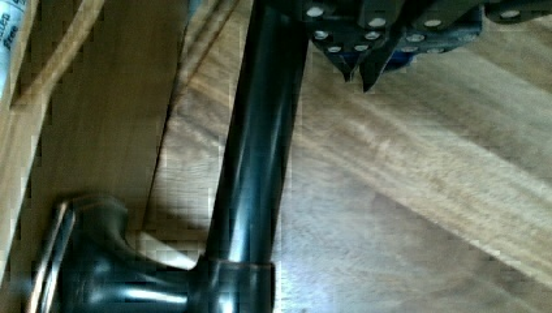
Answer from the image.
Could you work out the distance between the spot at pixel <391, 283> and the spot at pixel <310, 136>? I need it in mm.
Approximately 80 mm
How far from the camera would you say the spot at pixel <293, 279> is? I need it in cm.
Approximately 19.0 cm
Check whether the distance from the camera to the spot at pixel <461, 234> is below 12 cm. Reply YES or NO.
NO
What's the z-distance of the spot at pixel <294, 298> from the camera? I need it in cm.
Approximately 18.9 cm
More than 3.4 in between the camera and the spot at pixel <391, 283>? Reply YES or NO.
YES
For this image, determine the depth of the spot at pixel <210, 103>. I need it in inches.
Approximately 7.9 in
